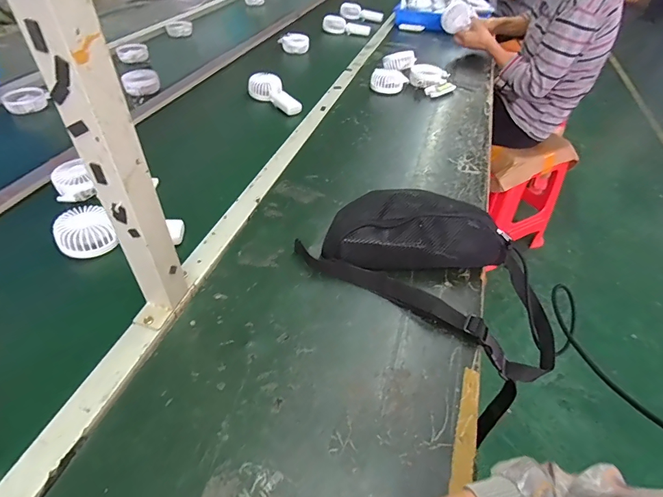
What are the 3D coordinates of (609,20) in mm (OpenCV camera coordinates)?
(746, -612, 1034)

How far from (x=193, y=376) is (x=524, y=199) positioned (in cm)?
157.8

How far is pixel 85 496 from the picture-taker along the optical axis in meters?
0.369

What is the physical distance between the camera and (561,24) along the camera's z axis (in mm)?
1031

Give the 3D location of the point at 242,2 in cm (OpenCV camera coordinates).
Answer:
(-39.0, -107.5, 168.5)

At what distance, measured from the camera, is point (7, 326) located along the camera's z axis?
478 millimetres

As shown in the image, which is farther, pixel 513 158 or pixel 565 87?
pixel 513 158

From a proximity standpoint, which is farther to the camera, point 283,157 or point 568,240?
point 568,240

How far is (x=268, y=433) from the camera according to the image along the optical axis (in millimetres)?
418

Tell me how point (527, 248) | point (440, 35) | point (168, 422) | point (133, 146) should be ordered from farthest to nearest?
point (527, 248) > point (440, 35) > point (168, 422) > point (133, 146)

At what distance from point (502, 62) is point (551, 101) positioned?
19.3cm

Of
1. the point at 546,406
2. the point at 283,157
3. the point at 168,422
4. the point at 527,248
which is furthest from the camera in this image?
the point at 527,248

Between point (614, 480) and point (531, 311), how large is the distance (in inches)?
12.61

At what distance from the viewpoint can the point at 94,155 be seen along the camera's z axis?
14.32 inches

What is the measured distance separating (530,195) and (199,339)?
154.0 cm

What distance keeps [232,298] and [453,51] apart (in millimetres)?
1245

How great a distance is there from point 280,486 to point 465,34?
1.335 meters

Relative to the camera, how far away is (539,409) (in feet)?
3.730

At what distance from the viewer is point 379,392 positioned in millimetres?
454

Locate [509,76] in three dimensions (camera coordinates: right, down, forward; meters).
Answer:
(0.550, -0.534, 1.195)

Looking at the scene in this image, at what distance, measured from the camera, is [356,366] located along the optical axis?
1.567 ft

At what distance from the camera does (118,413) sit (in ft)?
1.408

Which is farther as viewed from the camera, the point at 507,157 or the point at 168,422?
the point at 507,157
